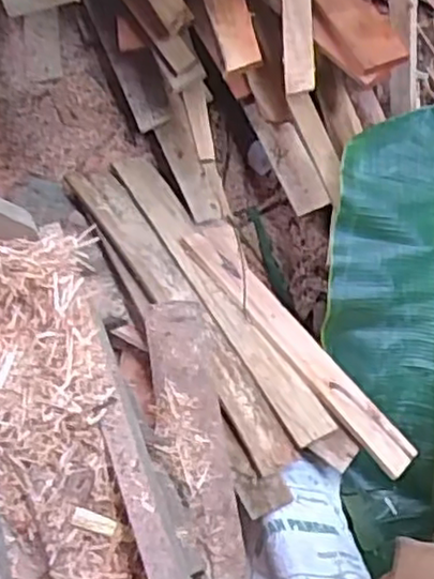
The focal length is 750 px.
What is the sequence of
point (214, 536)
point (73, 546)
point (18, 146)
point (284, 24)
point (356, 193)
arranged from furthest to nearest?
point (18, 146) → point (284, 24) → point (356, 193) → point (214, 536) → point (73, 546)

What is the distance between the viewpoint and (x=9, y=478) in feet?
2.355

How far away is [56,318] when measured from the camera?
2.505ft

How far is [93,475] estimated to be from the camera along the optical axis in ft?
2.275

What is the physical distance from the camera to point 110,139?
1.864 meters

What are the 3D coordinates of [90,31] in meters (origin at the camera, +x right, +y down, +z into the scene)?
(-0.322, -0.663, 1.968)

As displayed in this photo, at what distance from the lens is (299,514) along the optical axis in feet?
4.537

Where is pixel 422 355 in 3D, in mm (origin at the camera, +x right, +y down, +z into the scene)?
(448, 145, 1608)

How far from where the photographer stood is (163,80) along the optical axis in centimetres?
178.4

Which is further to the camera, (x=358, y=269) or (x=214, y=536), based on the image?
(x=358, y=269)

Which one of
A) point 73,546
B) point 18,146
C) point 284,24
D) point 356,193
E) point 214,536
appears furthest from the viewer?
point 18,146

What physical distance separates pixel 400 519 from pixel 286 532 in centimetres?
45.3

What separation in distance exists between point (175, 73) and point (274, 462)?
867mm

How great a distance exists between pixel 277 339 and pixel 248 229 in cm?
36.9

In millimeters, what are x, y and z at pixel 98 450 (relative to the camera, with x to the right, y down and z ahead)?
(-108, 148, 700)

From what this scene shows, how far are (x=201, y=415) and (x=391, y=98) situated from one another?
104.8cm

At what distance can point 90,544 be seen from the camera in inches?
26.89

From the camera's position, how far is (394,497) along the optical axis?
167.9 centimetres

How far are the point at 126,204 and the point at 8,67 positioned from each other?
53.9 centimetres

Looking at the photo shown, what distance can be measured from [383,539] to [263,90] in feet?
3.443

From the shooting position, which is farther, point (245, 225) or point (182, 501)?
point (245, 225)

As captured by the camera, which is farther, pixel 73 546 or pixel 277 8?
pixel 277 8

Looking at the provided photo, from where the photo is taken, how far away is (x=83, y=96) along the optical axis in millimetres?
1899
